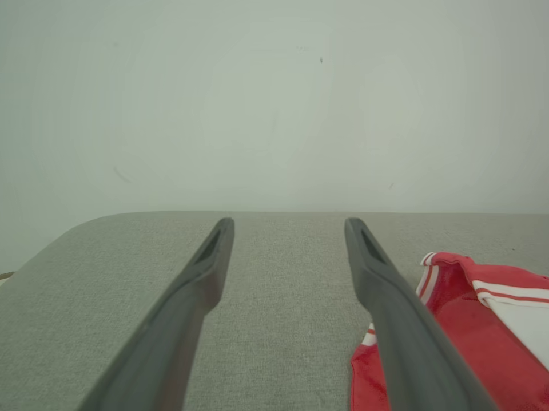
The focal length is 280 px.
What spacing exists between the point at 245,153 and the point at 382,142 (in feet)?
0.910

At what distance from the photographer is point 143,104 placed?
0.509m

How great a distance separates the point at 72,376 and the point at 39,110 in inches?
20.01

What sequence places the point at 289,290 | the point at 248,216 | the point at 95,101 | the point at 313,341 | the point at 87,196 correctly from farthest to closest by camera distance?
the point at 87,196 → the point at 95,101 → the point at 248,216 → the point at 289,290 → the point at 313,341

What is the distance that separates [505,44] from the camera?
488 mm

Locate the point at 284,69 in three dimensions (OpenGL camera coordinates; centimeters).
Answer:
(1.7, 24.3, -49.5)

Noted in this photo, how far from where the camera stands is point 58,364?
211 millimetres

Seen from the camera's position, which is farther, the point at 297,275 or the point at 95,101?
the point at 95,101

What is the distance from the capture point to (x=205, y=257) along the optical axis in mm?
86

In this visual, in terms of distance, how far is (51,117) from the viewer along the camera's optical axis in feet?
1.670

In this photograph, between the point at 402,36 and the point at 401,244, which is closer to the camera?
the point at 401,244

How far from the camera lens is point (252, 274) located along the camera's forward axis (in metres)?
0.299

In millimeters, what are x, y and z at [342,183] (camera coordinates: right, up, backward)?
(144, 47, -581)

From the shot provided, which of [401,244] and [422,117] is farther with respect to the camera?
[422,117]

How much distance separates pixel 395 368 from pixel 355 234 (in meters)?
0.045

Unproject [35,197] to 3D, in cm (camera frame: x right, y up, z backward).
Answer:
(-49.0, 1.6, -56.4)

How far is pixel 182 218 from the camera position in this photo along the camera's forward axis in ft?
1.410

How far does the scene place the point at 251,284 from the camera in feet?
0.939

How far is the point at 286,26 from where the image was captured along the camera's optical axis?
0.471 metres

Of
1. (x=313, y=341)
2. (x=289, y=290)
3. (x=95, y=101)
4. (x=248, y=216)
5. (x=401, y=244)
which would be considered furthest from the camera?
(x=95, y=101)

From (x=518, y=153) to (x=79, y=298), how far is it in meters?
0.818

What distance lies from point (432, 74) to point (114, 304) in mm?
617

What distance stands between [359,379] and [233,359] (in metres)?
0.098
